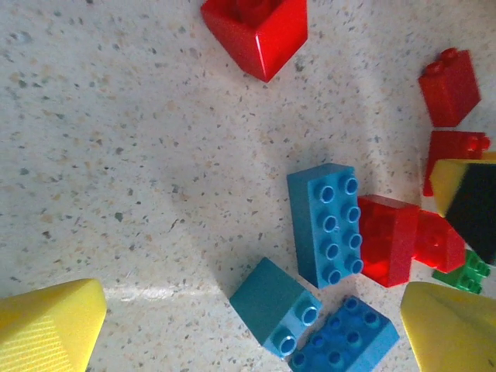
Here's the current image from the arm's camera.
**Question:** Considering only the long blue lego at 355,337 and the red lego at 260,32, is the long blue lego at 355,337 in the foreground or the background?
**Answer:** the background

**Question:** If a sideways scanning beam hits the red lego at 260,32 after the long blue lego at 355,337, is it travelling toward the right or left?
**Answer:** left

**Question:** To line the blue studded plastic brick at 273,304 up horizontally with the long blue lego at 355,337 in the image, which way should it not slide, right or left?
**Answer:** left

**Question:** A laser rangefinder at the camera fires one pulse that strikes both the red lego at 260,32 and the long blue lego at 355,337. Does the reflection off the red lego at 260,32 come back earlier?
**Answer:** yes

